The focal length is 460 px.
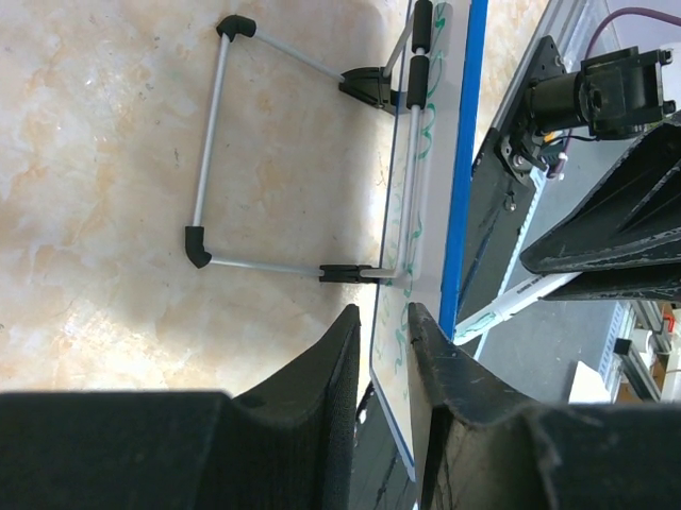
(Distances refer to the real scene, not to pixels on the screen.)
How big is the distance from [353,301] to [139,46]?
224mm

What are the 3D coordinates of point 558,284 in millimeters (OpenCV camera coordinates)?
(88, 12, 178)

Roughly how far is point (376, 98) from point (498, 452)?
35.0 cm

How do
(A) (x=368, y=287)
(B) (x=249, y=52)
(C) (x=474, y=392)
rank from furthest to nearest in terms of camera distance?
(A) (x=368, y=287), (B) (x=249, y=52), (C) (x=474, y=392)

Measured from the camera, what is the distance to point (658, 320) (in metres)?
0.848

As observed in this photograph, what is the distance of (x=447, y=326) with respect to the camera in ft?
0.492

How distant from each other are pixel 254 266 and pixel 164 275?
2.26 inches

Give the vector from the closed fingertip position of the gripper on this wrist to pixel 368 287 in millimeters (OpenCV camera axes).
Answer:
(10, 8, 233)

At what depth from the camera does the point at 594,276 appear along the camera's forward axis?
0.172m

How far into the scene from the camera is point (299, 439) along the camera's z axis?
6.1cm

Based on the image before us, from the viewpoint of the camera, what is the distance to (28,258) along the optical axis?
23.6 centimetres

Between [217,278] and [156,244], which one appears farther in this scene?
[217,278]

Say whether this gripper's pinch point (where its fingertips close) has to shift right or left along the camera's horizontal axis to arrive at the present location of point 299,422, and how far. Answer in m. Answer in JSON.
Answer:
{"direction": "left", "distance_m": 0.020}

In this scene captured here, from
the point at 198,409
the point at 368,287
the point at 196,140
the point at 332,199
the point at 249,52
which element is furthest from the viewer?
the point at 368,287

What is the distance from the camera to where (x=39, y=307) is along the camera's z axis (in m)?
0.240

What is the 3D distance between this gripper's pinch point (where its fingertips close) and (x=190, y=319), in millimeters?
176

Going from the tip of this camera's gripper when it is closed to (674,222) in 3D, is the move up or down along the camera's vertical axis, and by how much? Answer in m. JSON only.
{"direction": "up", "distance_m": 0.031}

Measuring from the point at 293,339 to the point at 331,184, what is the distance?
0.120 meters

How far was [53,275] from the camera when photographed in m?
0.243

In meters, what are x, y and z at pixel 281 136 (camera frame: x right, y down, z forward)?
(-0.040, -0.082, 0.323)

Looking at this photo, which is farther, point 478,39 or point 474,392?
point 478,39

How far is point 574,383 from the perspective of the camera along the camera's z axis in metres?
0.642

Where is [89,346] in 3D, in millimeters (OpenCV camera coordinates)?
(-132, 49, 255)

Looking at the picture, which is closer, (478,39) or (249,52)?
(478,39)

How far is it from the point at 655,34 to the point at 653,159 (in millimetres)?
713

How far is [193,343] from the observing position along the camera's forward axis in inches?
11.44

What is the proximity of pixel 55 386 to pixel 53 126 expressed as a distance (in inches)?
5.14
